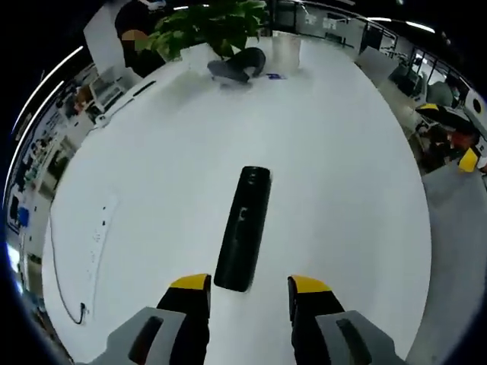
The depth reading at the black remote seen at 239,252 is 7 inches.
